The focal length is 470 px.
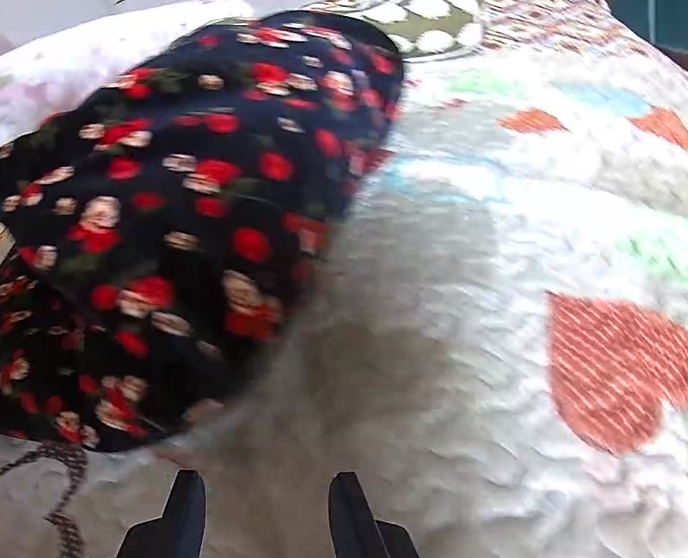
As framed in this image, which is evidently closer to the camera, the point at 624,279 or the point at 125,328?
the point at 125,328

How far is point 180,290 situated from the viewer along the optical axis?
0.596 feet

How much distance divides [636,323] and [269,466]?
8.34 inches

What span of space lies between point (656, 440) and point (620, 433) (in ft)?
0.065

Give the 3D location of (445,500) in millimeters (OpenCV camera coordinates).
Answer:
(45, 89, 177)

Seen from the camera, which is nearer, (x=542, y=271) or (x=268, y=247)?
(x=268, y=247)

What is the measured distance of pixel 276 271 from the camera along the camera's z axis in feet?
0.674

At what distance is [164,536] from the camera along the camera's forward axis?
86 mm

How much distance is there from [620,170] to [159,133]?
1.148ft

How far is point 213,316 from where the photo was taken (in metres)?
0.187

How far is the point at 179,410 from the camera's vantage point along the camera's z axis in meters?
0.187

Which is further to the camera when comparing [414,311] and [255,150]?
[414,311]

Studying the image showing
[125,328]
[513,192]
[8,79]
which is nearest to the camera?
[125,328]

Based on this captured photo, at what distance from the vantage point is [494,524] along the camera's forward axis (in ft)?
0.540

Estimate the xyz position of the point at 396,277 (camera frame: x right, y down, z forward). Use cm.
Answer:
(3.2, -0.1, 28.7)

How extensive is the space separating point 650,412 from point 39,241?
0.958 ft

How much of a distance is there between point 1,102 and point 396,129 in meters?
0.562

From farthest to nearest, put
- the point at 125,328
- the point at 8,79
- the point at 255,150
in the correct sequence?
the point at 8,79 > the point at 255,150 > the point at 125,328

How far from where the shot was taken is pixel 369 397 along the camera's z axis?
0.223 meters

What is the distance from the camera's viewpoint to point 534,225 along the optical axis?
305 millimetres

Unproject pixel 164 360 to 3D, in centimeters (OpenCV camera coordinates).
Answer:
(-7.3, 3.2, 17.9)

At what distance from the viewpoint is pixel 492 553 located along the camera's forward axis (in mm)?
155

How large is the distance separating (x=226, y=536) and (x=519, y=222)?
266 mm
